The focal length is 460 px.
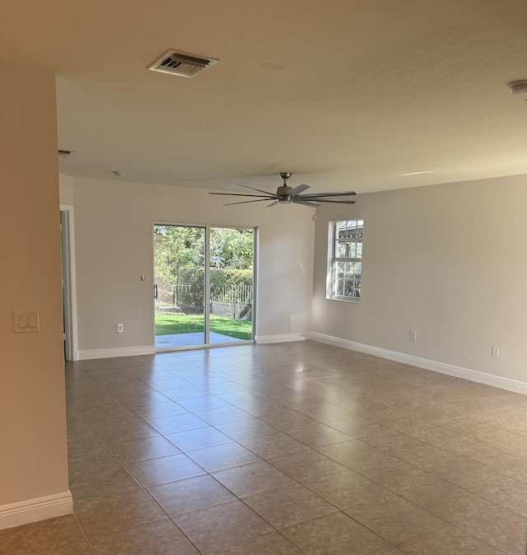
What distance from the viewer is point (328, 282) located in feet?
25.7

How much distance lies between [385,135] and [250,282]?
441cm

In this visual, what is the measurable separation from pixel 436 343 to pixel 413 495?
3424mm

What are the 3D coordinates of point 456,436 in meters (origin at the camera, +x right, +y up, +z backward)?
(1.62, -1.33, -3.87)

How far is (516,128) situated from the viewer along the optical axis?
3.30 m

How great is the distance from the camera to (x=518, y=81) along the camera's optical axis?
246 cm

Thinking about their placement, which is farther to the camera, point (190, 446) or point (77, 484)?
point (190, 446)

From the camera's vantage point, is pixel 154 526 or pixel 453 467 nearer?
pixel 154 526

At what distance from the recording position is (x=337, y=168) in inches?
195

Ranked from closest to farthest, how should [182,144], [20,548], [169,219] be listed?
[20,548] < [182,144] < [169,219]

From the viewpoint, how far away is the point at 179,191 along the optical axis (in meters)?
6.77

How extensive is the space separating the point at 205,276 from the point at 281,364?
1.88 m

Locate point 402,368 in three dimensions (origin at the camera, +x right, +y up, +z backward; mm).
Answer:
(1853, -1215, -6168)

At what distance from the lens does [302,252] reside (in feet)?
26.2

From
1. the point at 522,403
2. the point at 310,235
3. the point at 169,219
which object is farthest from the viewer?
the point at 310,235

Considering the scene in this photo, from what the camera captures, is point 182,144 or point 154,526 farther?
point 182,144

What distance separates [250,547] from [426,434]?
211cm

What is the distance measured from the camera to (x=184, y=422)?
4.05 metres

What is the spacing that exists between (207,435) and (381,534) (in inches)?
67.5

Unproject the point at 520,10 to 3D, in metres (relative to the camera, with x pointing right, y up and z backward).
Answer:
(0.96, 1.00, -1.73)

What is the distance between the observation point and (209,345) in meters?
7.33

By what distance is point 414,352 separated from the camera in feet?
20.8

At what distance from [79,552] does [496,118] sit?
355 cm
